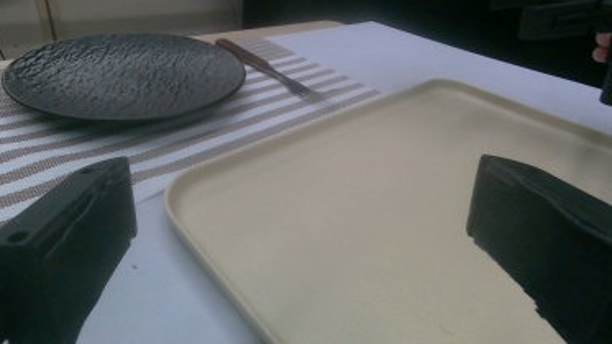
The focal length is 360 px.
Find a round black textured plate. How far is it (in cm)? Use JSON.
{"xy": [122, 74], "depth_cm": 35.5}
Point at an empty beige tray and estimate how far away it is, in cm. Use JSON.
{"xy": [376, 195], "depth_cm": 24.2}
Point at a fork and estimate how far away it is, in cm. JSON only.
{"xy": [264, 67], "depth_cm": 42.1}
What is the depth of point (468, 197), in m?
0.251
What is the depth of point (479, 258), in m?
0.204
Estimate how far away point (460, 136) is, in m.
0.325
